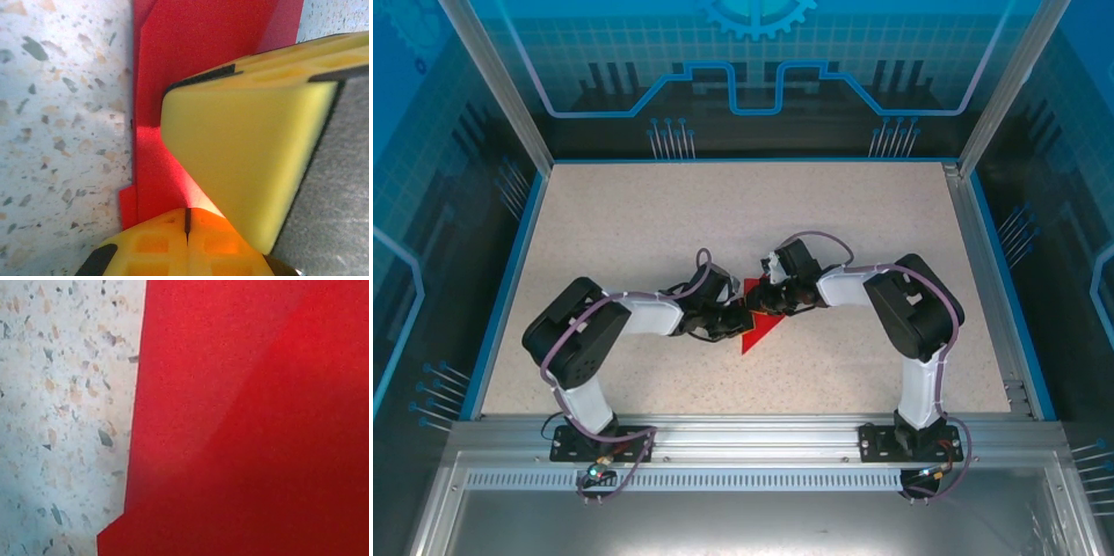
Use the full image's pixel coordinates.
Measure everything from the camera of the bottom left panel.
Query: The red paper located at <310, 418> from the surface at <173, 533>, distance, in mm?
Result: approx 31 mm
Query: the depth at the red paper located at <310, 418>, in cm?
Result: Its depth is about 6.3 cm.
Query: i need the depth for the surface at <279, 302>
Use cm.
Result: 6.5 cm, roughly.
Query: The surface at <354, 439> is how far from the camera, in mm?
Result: 60 mm from the camera.
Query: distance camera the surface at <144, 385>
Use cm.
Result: Roughly 8.2 cm.
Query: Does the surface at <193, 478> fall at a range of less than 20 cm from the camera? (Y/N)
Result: Y.
